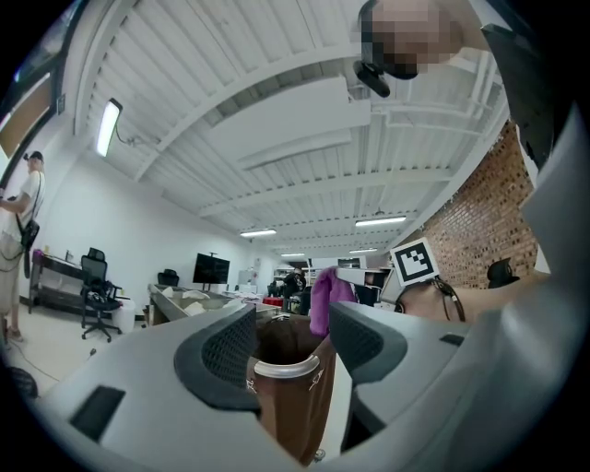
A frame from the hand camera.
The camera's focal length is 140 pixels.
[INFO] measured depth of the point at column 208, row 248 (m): 3.81
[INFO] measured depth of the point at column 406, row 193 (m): 2.59
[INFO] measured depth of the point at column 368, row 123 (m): 1.07
